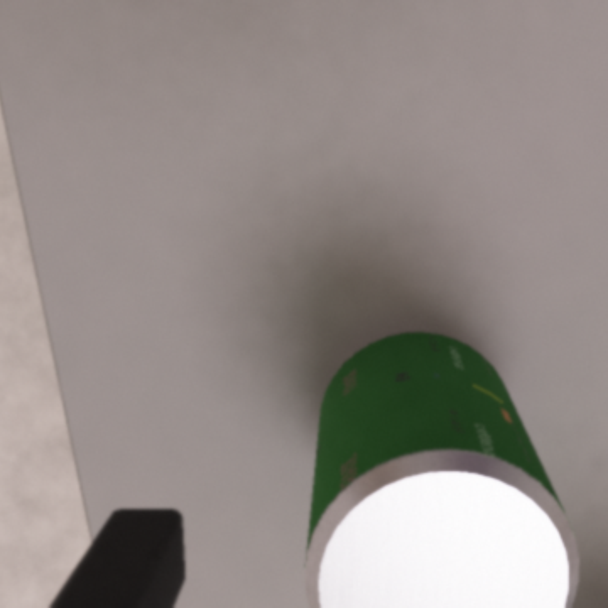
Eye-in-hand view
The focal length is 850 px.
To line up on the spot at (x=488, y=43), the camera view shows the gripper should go up.
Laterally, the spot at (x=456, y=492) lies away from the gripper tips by 1.1 cm to the right.
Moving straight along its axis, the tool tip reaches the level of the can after 8.4 cm.
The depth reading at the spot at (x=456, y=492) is 21.9 cm.
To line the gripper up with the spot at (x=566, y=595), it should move 4.1 cm to the right and 6.0 cm down.
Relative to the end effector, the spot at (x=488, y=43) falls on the right.
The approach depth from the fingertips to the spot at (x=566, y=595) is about 8.7 cm.
